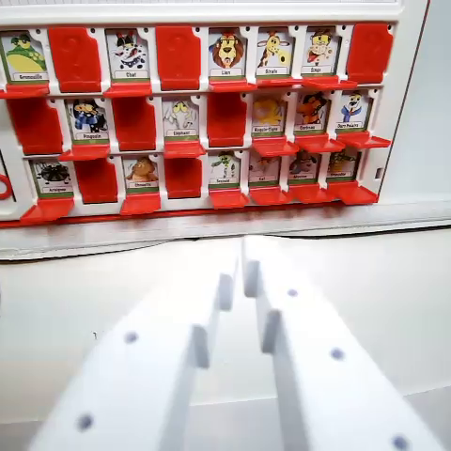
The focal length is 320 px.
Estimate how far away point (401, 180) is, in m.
0.28
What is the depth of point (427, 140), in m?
0.28
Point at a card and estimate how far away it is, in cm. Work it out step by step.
Location: (304, 166)
Edge pixels: (289, 167), (317, 170)
Apparent size = √((317 − 289)² + (170 − 167)²) = 28 px
Physical size ≈ 2.3 cm
Distance = focal length × physical size ÷ apparent size = 320 × 2.3 ÷ 28 = 26.3 cm
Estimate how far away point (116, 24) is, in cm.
19.8
